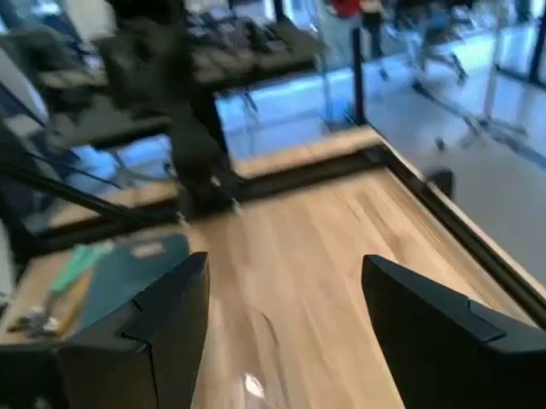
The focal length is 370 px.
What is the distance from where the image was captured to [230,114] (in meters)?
3.307

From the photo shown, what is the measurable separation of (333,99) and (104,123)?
95.83 inches

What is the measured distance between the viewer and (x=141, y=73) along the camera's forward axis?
0.255 meters

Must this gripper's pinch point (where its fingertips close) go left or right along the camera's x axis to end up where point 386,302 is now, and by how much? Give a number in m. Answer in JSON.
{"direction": "right", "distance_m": 0.021}

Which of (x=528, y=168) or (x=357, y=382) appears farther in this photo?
(x=528, y=168)

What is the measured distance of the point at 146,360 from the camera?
0.182 ft

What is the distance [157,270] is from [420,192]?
0.461 m

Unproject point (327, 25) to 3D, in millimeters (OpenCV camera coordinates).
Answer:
(404, -1350, 2774)

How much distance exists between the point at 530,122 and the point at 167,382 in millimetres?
3002

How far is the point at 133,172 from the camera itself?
8.432 feet

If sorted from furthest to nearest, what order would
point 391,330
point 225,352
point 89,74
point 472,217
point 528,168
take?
point 528,168 > point 472,217 > point 225,352 > point 89,74 > point 391,330

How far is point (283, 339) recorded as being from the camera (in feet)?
1.541

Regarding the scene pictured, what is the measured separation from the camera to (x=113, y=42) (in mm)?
273

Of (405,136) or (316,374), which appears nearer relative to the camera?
(316,374)

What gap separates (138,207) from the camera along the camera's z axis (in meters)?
0.762

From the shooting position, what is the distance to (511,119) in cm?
251.8

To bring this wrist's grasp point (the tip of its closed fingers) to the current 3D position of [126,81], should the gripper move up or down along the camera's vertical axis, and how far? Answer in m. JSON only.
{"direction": "up", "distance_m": 0.105}

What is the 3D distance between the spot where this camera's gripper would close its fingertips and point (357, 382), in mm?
360

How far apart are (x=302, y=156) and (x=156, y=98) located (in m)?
0.580

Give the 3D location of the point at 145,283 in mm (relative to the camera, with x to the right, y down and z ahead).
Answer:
(-206, 127, 585)

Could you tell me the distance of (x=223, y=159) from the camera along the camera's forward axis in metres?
0.818

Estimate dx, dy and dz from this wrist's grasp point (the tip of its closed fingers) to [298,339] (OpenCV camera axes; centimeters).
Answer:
(2.5, 15.2, 35.7)

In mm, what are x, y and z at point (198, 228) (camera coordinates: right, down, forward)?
(-141, 46, 691)

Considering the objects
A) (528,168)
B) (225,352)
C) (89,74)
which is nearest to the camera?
(89,74)

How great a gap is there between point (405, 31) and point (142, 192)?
3103 millimetres

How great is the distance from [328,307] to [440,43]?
10.734ft

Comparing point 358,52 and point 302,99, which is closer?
point 358,52
